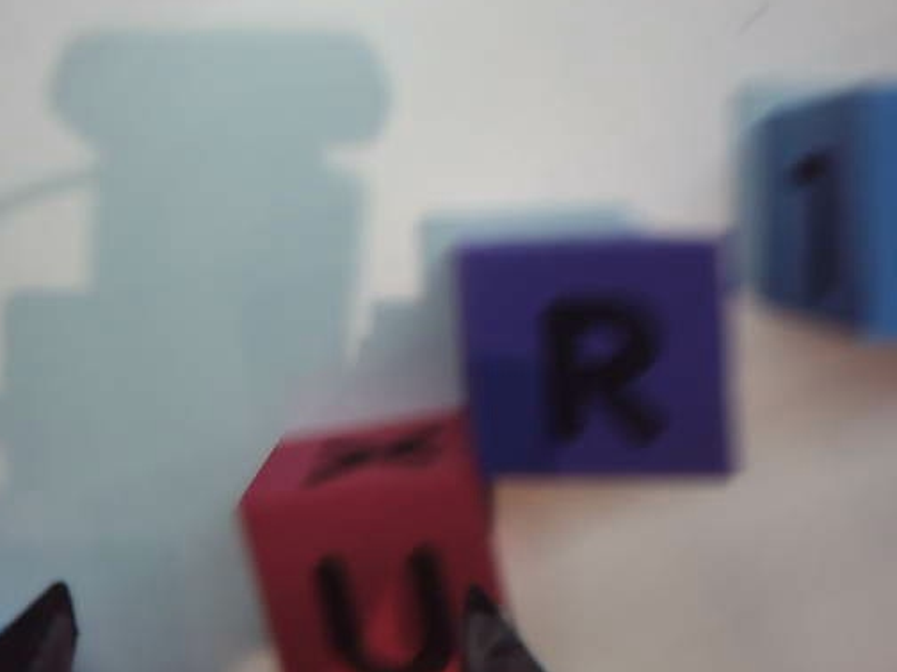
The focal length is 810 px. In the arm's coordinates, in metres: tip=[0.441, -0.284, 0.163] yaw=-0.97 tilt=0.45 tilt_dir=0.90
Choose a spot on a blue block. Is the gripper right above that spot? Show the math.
Blue block: at (828, 150)
Going straight down, the gripper lands at: (371, 401)
Gap right in the image ~ 0.095 m
Gap up in the image ~ 0.065 m
Image right, in the arm's axes = (cos(yaw), sin(yaw)) = (cos(-0.97), sin(-0.97)) = (0.565, -0.825)
Image up, in the arm's axes = (-sin(yaw), cos(yaw)) = (0.825, 0.565)
Move = gap right * image right + gap up * image up = 0.095 * (0.565, -0.825) + 0.065 * (0.825, 0.565) = (0.107, -0.042) m
Goal = tip + move = (0.441, -0.284) + (0.107, -0.042) = (0.548, -0.326) m
Length of the move = sqrt(0.107**2 + (-0.042)**2) = 0.115 m
Lined up (within 0.02 m)? 0.115 >= 0.02, so no
